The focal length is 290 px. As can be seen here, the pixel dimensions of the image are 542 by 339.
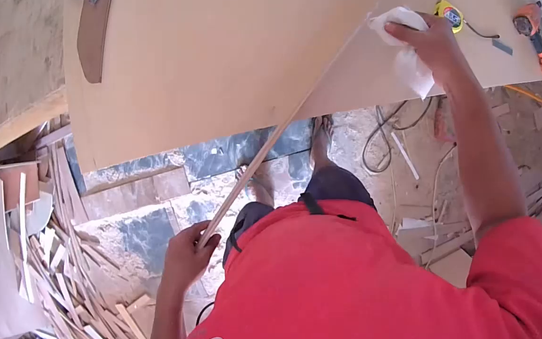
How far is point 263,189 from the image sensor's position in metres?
1.42

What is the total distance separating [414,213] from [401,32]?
138.1 cm

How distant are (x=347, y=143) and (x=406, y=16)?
3.572 ft

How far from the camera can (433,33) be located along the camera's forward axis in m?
0.34

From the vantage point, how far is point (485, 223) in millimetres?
324

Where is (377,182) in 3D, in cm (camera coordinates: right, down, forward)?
(55.8, 7.3, 145.4)

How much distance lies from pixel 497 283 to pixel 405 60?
32.9 centimetres

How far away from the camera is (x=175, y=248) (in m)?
0.49

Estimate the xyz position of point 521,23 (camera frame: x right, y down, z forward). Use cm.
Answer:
(61.8, -37.0, 45.5)

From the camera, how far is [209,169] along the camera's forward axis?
141.5 cm

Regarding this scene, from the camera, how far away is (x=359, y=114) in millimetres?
1401

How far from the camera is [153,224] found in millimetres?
1458

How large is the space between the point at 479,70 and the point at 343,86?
1.148 feet

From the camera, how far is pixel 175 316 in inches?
16.59

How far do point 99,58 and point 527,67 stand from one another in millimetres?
1002

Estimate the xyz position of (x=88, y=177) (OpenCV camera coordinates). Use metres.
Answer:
(-1.049, 0.056, 1.418)

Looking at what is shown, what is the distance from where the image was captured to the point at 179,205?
144.0 centimetres

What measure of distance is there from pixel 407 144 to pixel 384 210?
382 mm
